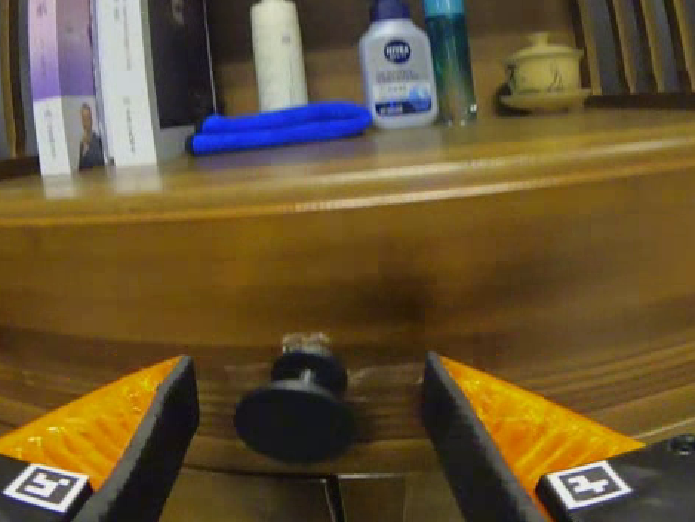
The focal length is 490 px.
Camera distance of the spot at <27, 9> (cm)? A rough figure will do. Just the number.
28
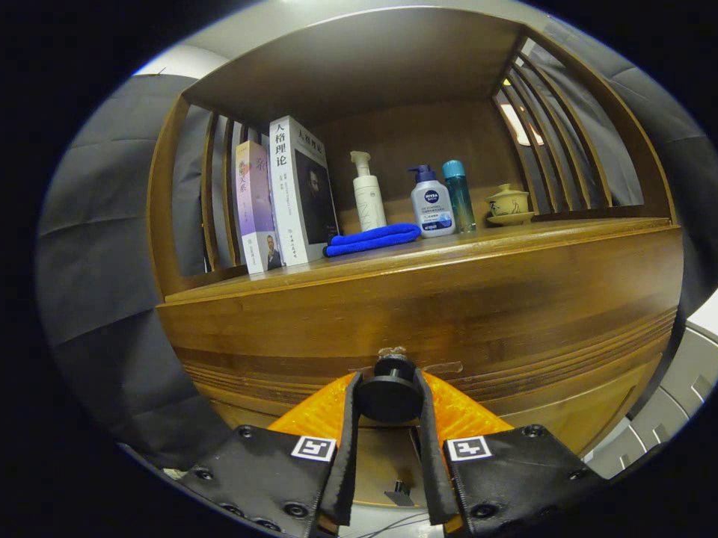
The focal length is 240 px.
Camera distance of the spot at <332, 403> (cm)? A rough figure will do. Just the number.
10
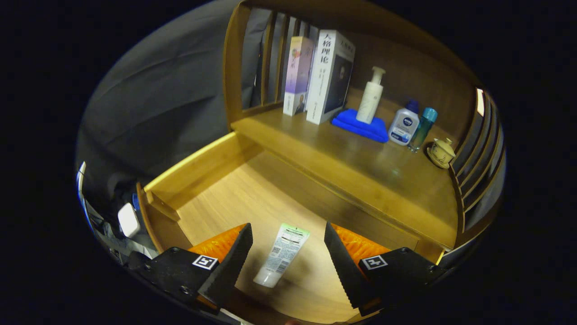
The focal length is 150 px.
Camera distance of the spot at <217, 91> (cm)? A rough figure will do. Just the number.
63
